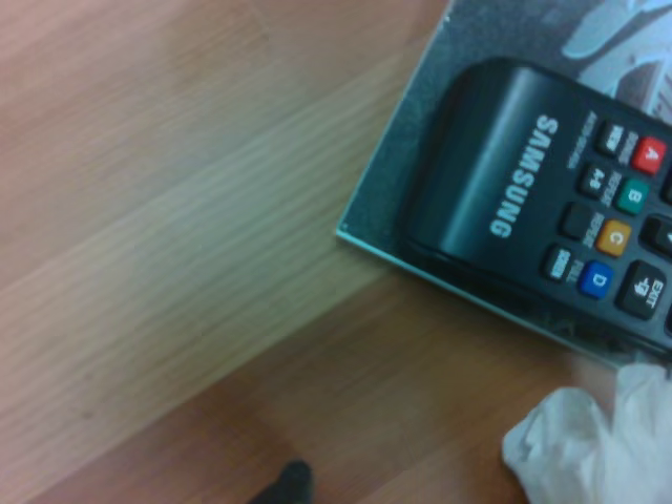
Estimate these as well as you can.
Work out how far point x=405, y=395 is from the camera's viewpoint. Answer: 0.154 m
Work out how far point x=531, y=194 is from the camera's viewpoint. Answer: 0.131 m
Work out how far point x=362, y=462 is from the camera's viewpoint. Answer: 0.153 m
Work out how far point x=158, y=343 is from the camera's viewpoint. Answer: 0.148 m
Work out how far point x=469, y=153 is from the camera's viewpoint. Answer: 0.133 m
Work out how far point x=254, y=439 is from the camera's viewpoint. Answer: 0.150 m
